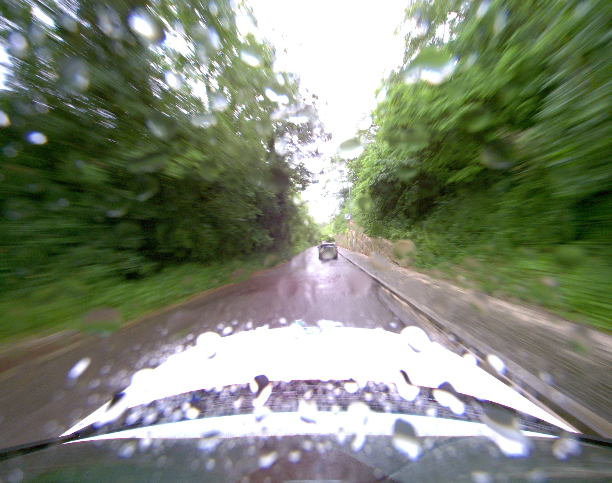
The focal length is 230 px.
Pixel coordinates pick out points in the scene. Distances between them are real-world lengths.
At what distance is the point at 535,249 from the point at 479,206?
2.75 meters

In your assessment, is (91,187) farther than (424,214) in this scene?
No

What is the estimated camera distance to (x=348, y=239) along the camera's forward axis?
33.9 m

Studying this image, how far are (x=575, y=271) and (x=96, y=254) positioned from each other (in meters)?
8.76

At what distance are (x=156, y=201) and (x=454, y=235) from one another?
393 inches

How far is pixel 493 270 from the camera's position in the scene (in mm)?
5500

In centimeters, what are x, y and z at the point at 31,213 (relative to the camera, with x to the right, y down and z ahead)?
(-508, -49, 417)

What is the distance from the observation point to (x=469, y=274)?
6527 millimetres

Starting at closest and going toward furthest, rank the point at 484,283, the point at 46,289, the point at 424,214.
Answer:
the point at 46,289, the point at 484,283, the point at 424,214

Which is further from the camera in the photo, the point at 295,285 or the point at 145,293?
the point at 295,285

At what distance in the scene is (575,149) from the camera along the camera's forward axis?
3903 millimetres

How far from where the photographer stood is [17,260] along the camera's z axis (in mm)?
3973

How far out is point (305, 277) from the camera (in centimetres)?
980

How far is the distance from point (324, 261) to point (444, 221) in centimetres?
884

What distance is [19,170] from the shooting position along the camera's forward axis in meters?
4.05

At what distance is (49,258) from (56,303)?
216cm

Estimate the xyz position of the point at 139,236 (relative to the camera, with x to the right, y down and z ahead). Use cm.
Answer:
(-435, -10, 585)

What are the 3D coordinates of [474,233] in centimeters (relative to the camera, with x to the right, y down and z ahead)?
(553, -21, 770)

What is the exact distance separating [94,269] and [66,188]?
1670mm

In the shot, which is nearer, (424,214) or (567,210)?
(567,210)

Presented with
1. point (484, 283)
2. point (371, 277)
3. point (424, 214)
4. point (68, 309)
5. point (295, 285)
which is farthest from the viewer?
point (424, 214)

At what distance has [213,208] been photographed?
33.5ft

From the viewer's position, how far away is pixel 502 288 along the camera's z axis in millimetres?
5140
